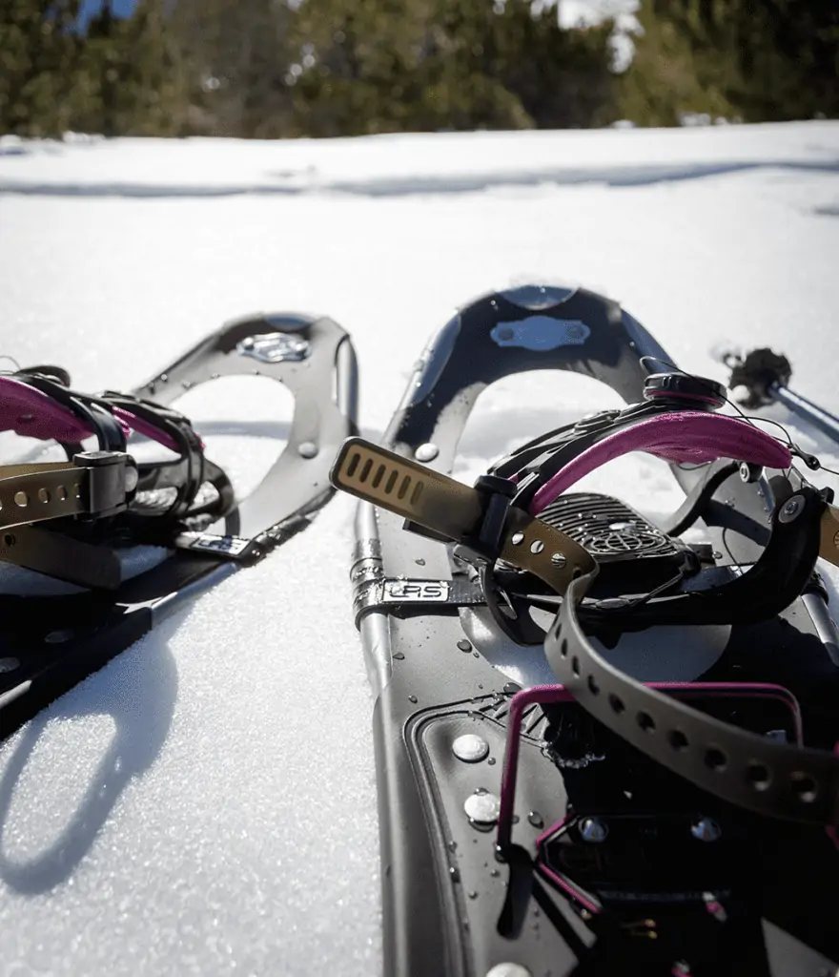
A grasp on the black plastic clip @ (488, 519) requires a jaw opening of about 2.9 centimetres.
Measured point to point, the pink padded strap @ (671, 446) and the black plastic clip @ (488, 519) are 10.0 centimetres apart.
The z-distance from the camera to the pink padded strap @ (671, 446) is 57.1 centimetres.
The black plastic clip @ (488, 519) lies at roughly 52.2 centimetres from the camera.
